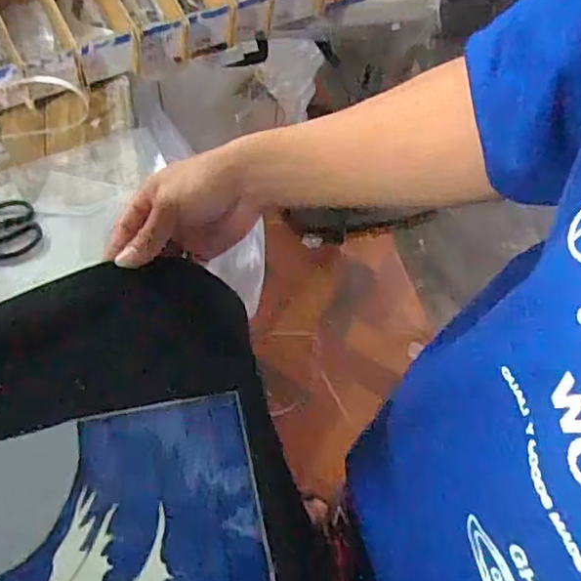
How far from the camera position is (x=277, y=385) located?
4.485ft

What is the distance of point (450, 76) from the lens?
391 mm

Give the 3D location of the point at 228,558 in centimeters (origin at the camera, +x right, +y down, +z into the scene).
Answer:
(-3.9, 16.4, 40.3)

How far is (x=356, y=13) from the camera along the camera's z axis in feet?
2.91

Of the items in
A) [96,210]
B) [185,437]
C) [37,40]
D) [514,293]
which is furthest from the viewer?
[37,40]

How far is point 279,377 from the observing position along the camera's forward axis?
54.30 inches

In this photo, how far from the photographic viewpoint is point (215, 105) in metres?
1.35

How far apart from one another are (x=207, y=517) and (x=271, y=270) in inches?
43.11

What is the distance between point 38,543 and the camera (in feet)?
1.28

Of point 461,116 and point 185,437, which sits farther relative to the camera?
point 185,437

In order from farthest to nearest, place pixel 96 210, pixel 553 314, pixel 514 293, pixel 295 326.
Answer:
pixel 295 326, pixel 96 210, pixel 514 293, pixel 553 314

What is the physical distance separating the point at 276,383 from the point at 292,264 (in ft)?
0.99

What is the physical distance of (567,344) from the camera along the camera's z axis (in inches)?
9.06

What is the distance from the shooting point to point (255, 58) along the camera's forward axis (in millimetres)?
969

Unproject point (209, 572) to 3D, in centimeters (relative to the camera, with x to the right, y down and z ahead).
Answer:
(-5.1, 17.0, 39.7)

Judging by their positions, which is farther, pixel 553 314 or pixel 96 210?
pixel 96 210

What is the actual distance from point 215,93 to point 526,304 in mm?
1182

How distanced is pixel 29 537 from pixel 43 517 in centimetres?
1.3

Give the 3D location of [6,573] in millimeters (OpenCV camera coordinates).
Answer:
(-171, 167, 382)

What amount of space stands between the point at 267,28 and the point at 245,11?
0.08 m

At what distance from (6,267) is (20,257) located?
17 mm

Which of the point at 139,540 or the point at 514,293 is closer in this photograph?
the point at 514,293

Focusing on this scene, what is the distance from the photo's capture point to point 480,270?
5.082 ft
